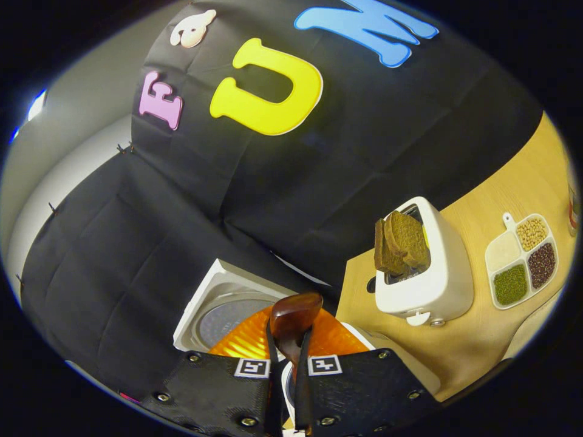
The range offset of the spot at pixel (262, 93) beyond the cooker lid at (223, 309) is 167 mm.
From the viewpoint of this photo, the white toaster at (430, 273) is 195 mm away.
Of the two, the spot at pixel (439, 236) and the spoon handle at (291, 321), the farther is the spot at pixel (439, 236).
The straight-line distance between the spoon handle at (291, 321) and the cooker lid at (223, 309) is 204 mm.
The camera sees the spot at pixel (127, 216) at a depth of 778 mm.
